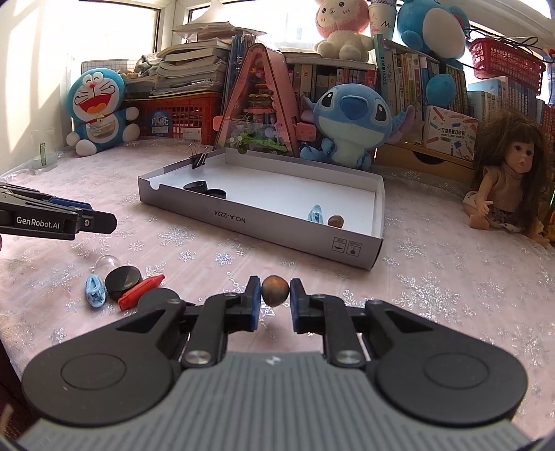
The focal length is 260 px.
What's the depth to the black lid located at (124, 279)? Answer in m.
0.177 metres
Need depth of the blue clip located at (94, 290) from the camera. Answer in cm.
15.5 centimetres
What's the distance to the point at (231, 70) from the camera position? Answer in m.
0.539 metres
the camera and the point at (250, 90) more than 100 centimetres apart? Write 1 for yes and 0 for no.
0
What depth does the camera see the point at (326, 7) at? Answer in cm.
49.3 centimetres
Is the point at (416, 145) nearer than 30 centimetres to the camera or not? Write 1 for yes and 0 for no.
0
